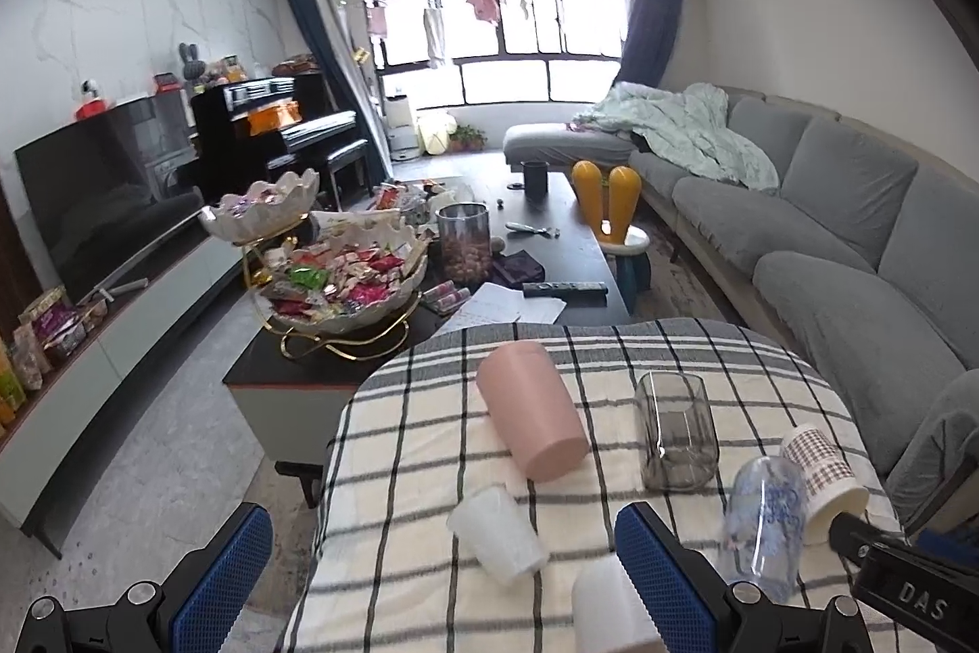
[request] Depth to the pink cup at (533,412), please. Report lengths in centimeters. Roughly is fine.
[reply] 32 cm.
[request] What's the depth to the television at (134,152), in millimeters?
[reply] 1298 mm.
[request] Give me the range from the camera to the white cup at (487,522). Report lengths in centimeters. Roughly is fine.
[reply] 27 cm.
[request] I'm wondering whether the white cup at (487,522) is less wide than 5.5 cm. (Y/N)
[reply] Y.
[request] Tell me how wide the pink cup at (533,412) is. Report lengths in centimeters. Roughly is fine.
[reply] 7 cm.
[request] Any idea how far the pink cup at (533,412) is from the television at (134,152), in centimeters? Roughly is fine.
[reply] 212 cm.
